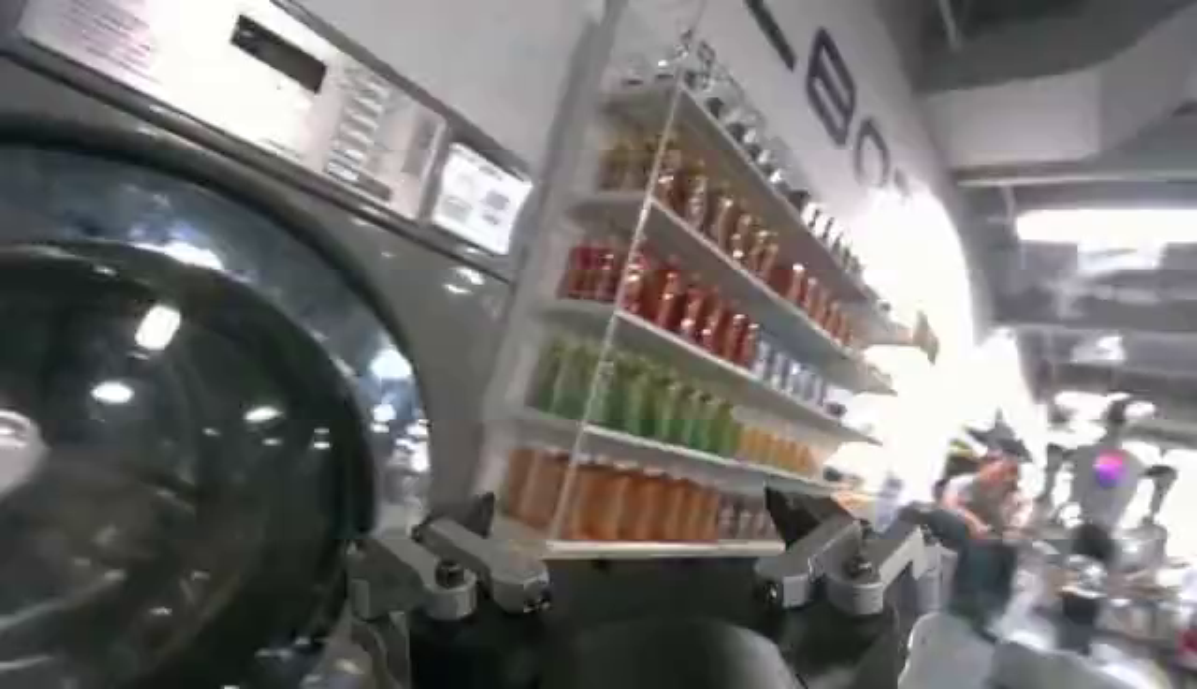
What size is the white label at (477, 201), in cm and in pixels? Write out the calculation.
True size ≈ 8.7 cm
Opposite edges: (464, 239), (492, 164)
Size in the image = √((492 - 464)² + (239 - 164)²) = 80 px
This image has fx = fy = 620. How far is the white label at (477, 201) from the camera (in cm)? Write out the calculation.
Distance from the camera = focal length · true size / size in the image = 620 · 8.7 / 80 = 67.4 cm
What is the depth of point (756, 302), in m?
2.307
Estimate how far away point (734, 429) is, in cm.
233.0
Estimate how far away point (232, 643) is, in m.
0.547
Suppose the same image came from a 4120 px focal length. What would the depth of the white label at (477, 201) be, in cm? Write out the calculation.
Distance from the camera = focal length · true size / size in the image = 4120 · 8.7 / 80 = 448.1 cm
